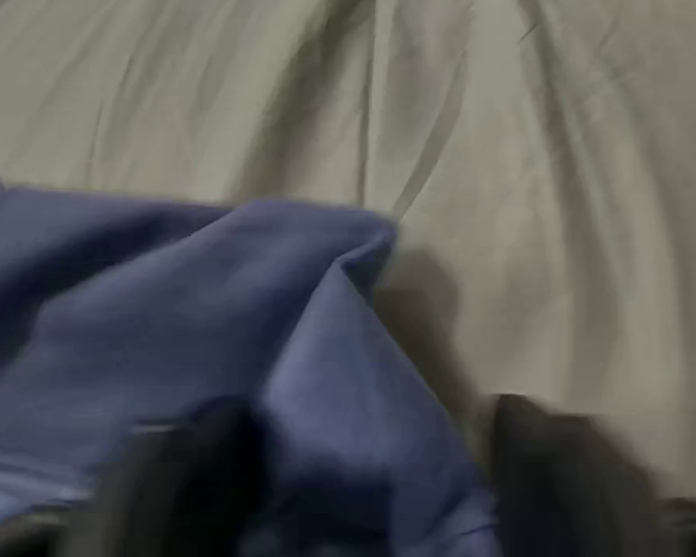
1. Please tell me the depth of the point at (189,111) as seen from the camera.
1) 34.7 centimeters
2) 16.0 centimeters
2
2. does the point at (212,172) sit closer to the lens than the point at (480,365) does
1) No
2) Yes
1
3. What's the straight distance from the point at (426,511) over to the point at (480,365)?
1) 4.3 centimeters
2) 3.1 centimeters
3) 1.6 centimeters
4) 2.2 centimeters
1
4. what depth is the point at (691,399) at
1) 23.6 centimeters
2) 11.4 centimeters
2
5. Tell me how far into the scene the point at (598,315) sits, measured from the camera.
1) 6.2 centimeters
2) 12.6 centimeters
2
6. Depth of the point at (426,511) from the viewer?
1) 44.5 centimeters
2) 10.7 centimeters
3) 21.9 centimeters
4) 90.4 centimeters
2
